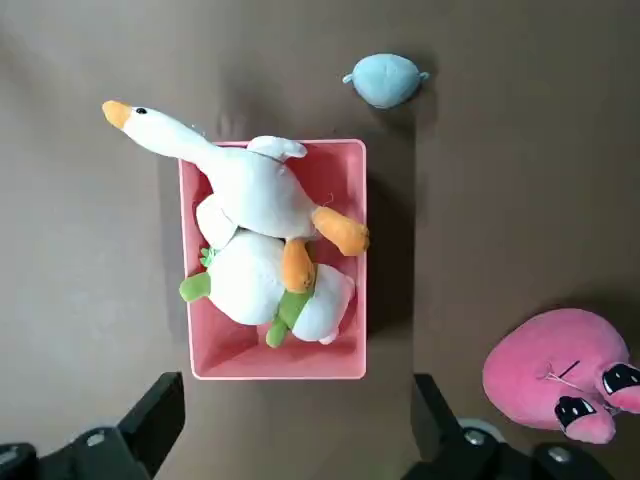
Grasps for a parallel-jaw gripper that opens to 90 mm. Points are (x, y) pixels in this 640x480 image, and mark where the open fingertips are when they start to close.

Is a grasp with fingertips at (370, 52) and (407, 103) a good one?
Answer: Yes

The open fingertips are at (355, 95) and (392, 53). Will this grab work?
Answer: Yes

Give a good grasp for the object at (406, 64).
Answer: [[369, 110], [405, 55]]

